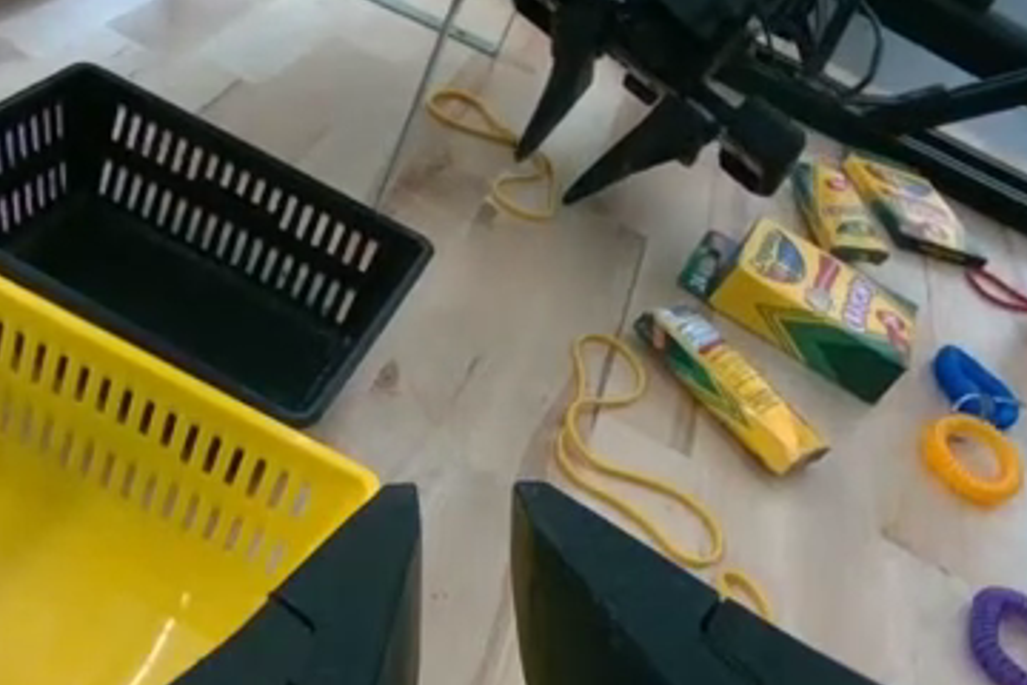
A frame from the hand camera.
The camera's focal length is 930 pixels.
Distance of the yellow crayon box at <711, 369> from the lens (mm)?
Roughly 407 millimeters from the viewpoint.
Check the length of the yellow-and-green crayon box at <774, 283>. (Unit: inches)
It's 4.8 inches long.
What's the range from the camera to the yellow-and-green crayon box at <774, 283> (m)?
About 0.463 meters.
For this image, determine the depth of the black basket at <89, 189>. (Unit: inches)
Looks like 14.3 inches.
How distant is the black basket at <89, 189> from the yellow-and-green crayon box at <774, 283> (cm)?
~32.8 centimeters
